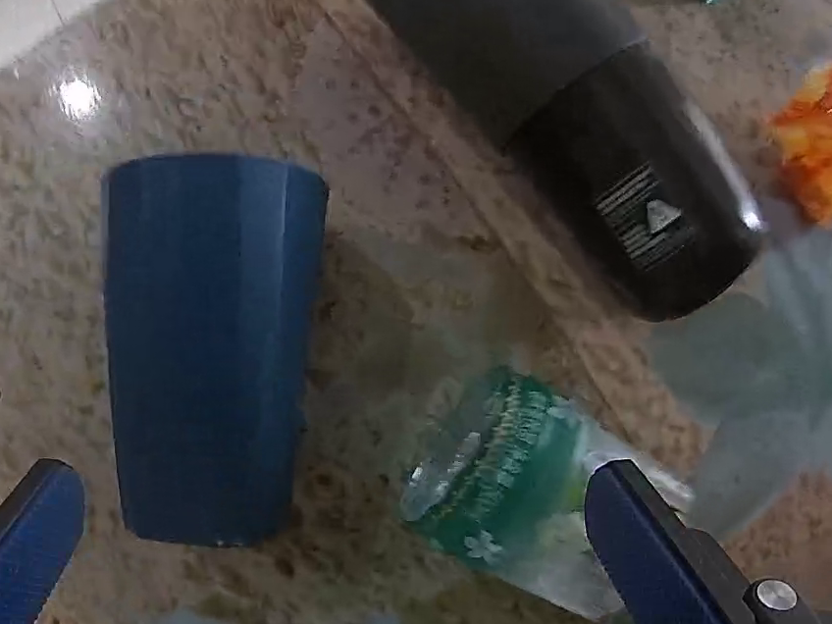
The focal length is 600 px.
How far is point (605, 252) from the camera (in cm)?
19.6
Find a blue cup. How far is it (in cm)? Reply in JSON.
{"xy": [211, 240], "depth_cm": 16.9}
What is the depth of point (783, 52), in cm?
26.0
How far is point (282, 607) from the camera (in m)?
0.213
